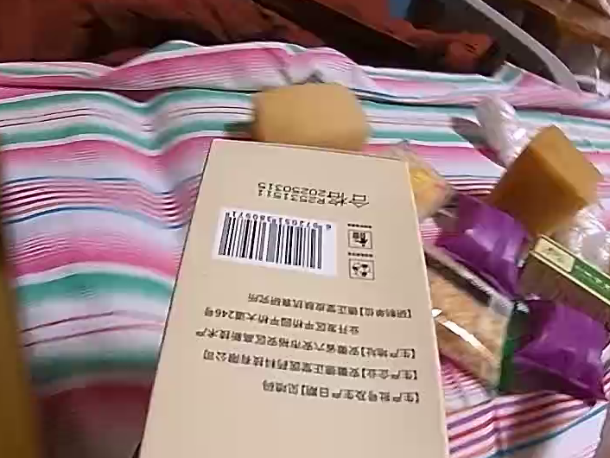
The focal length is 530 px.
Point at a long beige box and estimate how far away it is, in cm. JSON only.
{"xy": [294, 347], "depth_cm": 9.8}
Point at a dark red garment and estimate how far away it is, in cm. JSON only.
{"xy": [164, 2], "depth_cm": 45.1}
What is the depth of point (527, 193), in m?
0.297
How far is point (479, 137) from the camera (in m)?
0.425
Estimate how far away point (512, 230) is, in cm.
29.1
